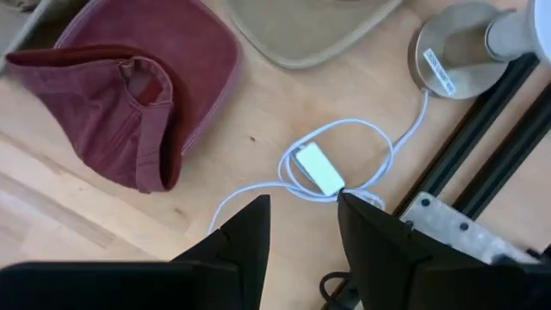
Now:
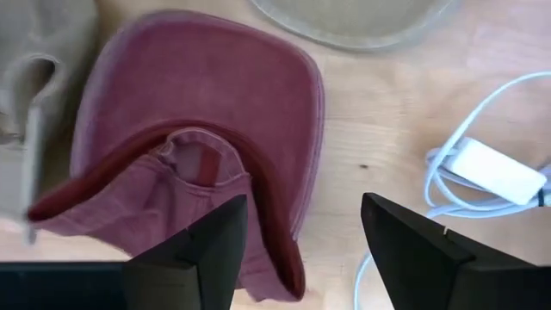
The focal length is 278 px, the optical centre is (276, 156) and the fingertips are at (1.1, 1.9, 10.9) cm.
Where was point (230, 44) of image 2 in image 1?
[202, 22]
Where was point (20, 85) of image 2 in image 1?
out of view
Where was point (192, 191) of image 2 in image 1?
[131, 103]
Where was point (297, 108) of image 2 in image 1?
[220, 75]
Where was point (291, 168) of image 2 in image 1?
[201, 111]
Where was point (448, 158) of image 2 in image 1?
[299, 149]
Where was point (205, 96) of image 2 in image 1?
[170, 45]
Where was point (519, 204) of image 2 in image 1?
[325, 194]
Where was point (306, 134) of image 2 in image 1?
[218, 91]
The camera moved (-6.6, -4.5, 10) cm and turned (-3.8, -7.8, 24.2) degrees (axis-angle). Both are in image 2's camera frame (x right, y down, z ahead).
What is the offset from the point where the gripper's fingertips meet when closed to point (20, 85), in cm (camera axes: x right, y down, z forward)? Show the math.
Same point in image 1: out of view, so can't triangulate
Depth ≈ 16.1 cm
Right of the camera ≈ -15.1 cm
Down from the camera ≈ -4.2 cm
Offset = (right, down, depth) − fingertips = (-15.1, -4.2, 16.1) − (1.1, 1.9, 10.9) = (-16.2, -6.1, 5.2) cm
Would closing now pinch that exact spot? no
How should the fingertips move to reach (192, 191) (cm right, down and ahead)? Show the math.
Same point in image 1: (131, 103)
Lens distortion: small
With the camera's turn undone = (131, 103) rotated by (3.8, 7.8, -24.2) degrees = (162, 141)
Disparity in y = 141 − 191 = -50 px
Pixels from centre = 141 − 156 = -15 px
Depth = (focal length × move down − pixels from centre × move ahead) / disparity = (278 × (-4.5) − (-15) × 10) / (-50) = (-1251 − (-150)) / (-50) = -1101 / (-50) = 22.0 cm
Right of the camera = (x − centre x) × depth / focal length = (192 − 276) × 22.0 / 278 = -6.6 cm
Down from the camera = (y − centre y) × depth / focal length = (191 − 156) × 22.0 / 278 = 2.8 cm
Offset = (right, down, depth) − fingertips = (-6.6, 2.8, 22.0) − (1.1, 1.9, 10.9) = (-7.7, 0.9, 11.1) cm
Would closing now pinch that exact spot? no
